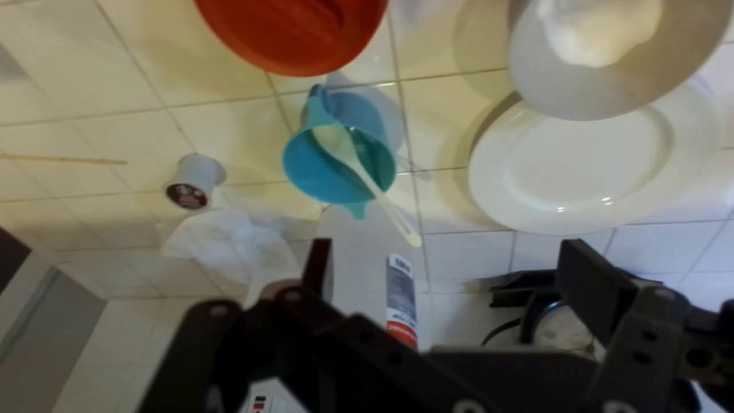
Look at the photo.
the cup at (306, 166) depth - 39 centimetres
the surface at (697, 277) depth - 56 centimetres
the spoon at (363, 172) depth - 37 centimetres
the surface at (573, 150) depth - 40 centimetres
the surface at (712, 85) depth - 34 centimetres
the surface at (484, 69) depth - 34 centimetres
